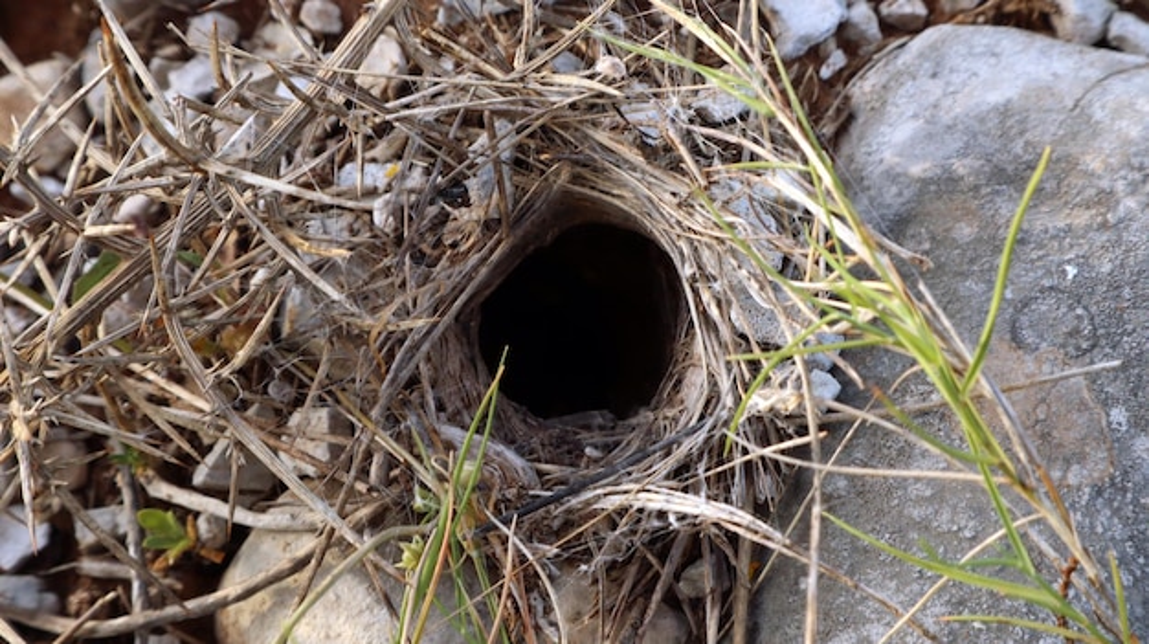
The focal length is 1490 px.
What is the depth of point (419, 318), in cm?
16.9
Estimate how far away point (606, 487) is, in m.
0.162
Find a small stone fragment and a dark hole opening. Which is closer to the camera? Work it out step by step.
Small stone fragment: at (382, 65), depth ≈ 18.4 cm
Dark hole opening: at (584, 323), depth ≈ 24.4 cm
Comparison: 18.4 < 24.4
Answer: small stone fragment
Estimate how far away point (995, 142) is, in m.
0.169
